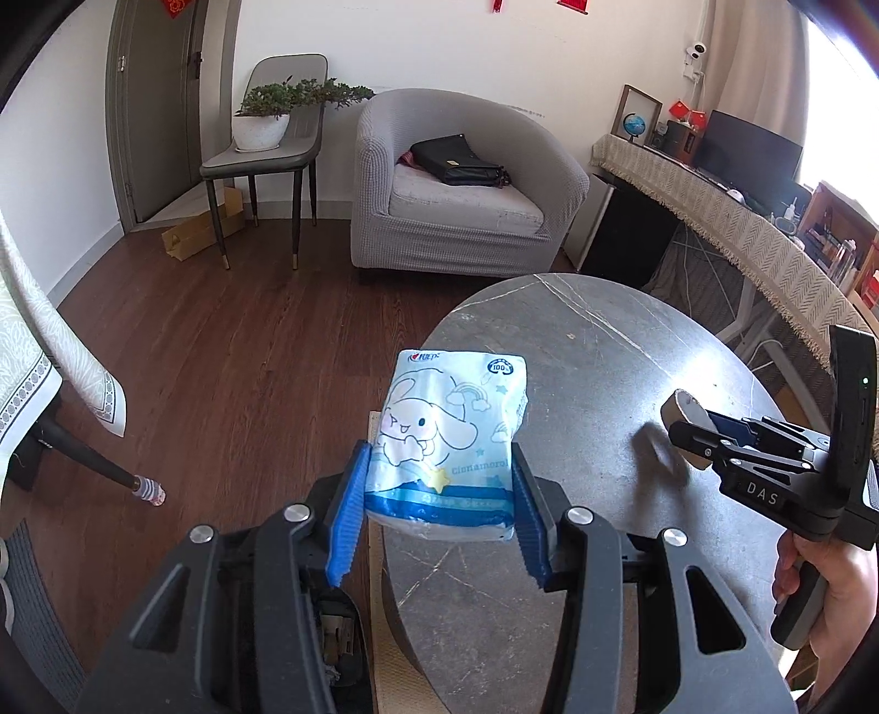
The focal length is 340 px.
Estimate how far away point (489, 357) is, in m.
0.136
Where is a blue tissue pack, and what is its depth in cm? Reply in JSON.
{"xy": [440, 469], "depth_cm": 10.7}
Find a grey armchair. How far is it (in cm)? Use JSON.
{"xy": [410, 221], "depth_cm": 89.9}
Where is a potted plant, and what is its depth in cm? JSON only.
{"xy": [261, 122], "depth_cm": 80.4}
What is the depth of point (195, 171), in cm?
172.3
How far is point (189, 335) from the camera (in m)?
0.851
